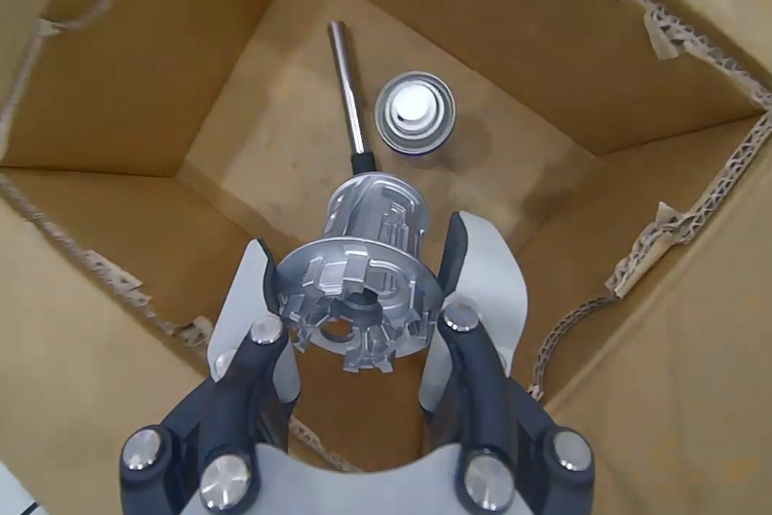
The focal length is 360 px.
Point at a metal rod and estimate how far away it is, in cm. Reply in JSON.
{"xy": [337, 30], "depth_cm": 27.4}
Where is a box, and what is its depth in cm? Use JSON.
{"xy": [627, 22], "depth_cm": 12.8}
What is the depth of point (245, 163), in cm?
31.5
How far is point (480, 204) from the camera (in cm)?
28.5
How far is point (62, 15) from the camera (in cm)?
15.9
